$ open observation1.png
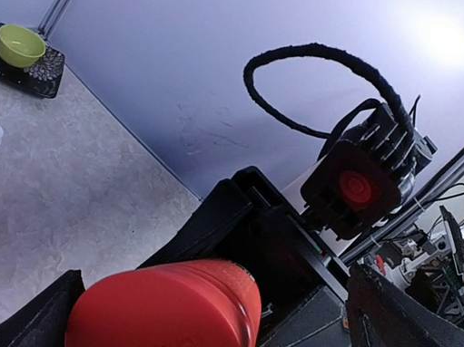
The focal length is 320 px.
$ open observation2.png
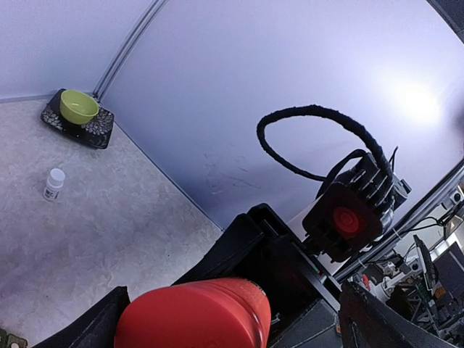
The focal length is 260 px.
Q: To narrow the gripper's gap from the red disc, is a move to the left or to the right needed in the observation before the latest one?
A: right
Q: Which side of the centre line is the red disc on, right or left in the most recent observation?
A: right
